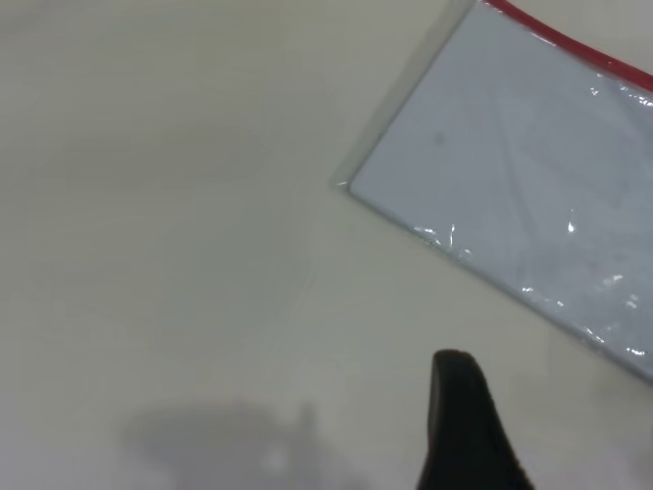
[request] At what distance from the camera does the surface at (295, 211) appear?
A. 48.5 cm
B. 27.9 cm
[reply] A
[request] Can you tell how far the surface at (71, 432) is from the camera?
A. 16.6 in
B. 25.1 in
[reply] A
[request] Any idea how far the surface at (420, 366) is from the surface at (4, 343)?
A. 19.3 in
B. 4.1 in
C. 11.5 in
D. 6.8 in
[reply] C
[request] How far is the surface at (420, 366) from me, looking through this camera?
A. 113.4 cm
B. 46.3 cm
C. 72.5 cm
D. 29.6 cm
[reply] B
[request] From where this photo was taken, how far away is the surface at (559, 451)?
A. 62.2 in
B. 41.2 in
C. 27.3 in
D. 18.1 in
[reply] D
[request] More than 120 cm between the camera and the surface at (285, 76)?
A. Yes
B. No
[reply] B
